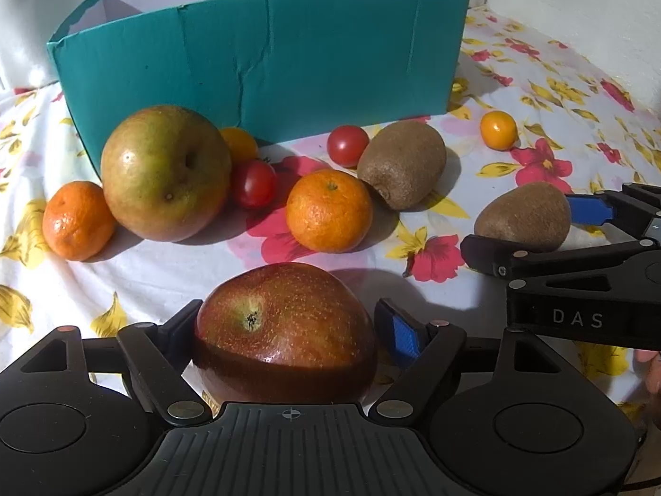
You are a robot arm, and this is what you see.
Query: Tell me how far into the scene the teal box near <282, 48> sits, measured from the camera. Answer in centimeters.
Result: Approximately 19.7 cm.
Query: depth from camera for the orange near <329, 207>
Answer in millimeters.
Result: It's 167 mm away.
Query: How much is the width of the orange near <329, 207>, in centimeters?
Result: I'd estimate 4.3 cm.
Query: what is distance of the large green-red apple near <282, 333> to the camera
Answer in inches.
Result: 3.9 in.
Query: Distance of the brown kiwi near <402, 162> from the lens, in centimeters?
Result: 18.2 cm.
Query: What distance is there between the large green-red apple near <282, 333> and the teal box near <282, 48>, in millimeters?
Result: 168 mm or so.
